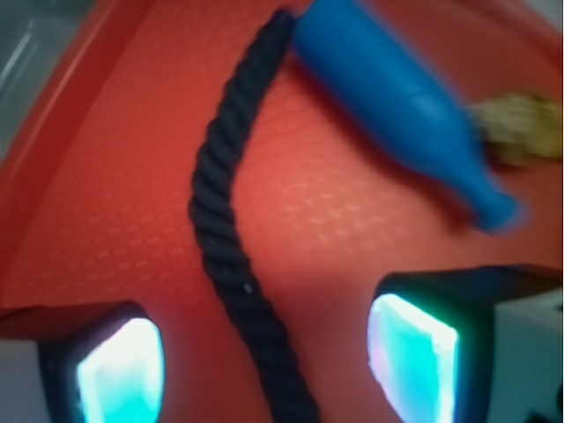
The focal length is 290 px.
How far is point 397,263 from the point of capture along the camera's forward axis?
0.118 m

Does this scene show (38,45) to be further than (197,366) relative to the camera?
Yes

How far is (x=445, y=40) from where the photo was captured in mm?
131

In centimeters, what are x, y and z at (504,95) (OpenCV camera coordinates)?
(9.3, -4.7, 10.5)

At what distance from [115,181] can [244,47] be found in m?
0.086

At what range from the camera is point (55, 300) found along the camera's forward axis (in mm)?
121

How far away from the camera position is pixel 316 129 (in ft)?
0.417

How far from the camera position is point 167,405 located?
11.3 cm

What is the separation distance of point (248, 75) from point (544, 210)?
0.145 meters

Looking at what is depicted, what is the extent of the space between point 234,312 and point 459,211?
0.102m

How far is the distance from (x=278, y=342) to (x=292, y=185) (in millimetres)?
62

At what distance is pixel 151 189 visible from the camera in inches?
4.96

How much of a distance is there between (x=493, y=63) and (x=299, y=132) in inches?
4.05

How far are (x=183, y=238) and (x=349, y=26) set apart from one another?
0.106m

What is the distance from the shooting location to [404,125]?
0.105 meters

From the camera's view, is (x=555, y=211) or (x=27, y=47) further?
(x=27, y=47)

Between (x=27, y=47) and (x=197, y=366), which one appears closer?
(x=197, y=366)

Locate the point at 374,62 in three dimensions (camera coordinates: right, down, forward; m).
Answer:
(0.040, -0.057, 0.105)

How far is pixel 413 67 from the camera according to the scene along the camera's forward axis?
10.4 cm

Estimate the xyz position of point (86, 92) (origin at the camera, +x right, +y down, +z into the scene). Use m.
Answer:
(-0.084, -0.057, 0.129)

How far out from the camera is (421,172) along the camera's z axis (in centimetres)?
11.1
